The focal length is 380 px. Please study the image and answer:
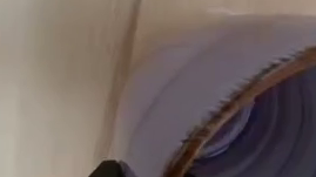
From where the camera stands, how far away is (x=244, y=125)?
176mm

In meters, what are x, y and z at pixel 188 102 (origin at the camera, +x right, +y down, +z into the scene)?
(0.006, 0.003, 0.084)

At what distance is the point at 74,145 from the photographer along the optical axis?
0.175 m

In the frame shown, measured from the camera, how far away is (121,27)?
165 millimetres

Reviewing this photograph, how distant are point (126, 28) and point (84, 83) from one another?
3.1 cm

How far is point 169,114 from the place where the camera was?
0.288 feet

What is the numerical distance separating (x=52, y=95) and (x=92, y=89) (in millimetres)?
18

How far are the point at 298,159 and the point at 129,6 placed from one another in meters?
0.090

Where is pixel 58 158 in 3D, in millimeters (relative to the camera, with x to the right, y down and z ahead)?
(-48, 33, 174)

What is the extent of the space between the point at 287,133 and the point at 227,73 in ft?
0.280

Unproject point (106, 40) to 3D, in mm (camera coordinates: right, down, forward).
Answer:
(-23, -21, 165)

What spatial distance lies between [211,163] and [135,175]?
9.1cm

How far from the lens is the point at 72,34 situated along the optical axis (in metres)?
0.161

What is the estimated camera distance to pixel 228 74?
8.1 cm

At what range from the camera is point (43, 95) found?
0.165m

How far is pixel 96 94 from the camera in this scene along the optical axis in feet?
0.560

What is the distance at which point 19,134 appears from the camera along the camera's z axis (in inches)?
6.56

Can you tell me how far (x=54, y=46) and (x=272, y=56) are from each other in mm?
108
